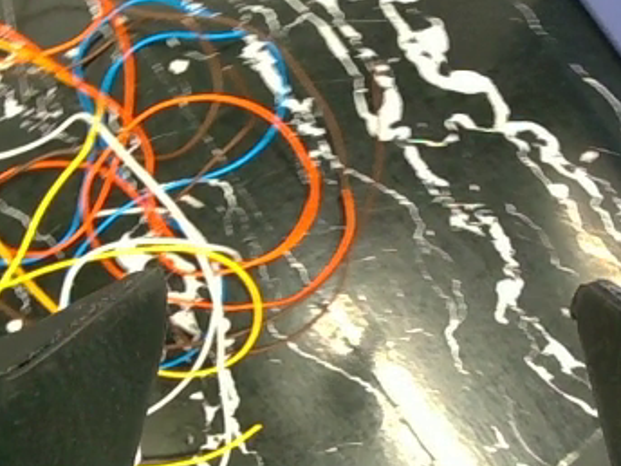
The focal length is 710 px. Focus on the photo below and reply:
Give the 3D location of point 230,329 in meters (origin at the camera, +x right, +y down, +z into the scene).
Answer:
(-0.035, 0.043, 0.320)

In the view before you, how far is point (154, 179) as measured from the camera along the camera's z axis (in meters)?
0.329

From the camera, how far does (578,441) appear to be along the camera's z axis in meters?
0.319

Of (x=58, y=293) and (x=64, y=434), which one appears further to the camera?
(x=58, y=293)

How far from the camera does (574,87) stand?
34.6 cm

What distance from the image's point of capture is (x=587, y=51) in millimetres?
350

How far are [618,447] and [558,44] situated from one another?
0.273 metres

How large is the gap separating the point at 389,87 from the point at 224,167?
0.290 feet

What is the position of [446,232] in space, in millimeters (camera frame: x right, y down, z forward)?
(65, 0, 332)

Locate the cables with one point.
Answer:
(76, 165)

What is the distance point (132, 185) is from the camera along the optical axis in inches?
12.91

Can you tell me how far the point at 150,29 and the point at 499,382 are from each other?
23.3 centimetres

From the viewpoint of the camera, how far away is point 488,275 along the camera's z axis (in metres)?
0.329

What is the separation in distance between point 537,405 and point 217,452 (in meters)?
0.145

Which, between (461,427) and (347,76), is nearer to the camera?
(461,427)

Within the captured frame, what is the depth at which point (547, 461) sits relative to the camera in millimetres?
317

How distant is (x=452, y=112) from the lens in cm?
34.1

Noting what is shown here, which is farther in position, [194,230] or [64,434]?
[194,230]
